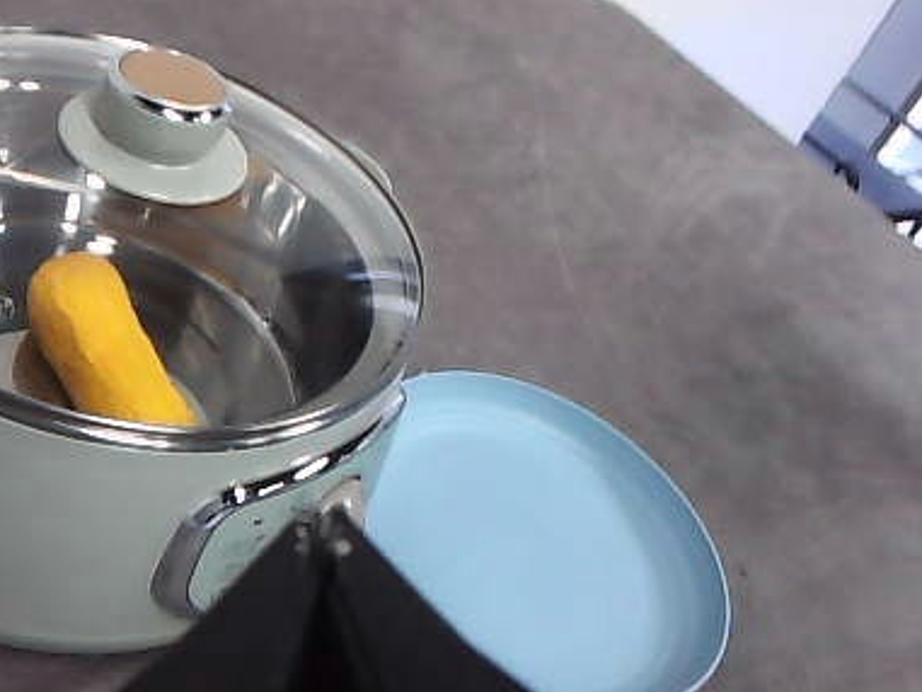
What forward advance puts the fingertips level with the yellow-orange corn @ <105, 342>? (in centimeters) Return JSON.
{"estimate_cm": 29.5}

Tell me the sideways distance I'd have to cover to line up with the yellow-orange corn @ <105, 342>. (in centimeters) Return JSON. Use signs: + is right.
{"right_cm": -8.6}

